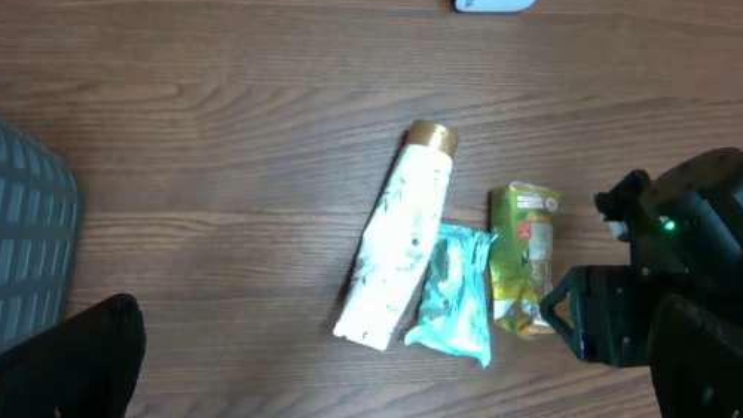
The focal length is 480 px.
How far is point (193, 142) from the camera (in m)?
0.46
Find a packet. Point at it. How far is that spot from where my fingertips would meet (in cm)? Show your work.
Where the fingertips would meet: pixel (384, 322), depth ≈ 9.5 cm
Packet: pixel (451, 329), depth ≈ 42.5 cm
Forward = object depth - fingertip depth = 42.5 - 9.5 = 33.0 cm
Right of the fingertips ≈ 5.5 cm
Down from the fingertips ≈ 12.3 cm
Total distance = sqrt(forward^2 + right^2 + down^2) = sqrt(33.0^2 + 5.5^2 + 12.3^2) = 35.6 cm
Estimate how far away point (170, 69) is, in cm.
46.8
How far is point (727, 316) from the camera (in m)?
0.26
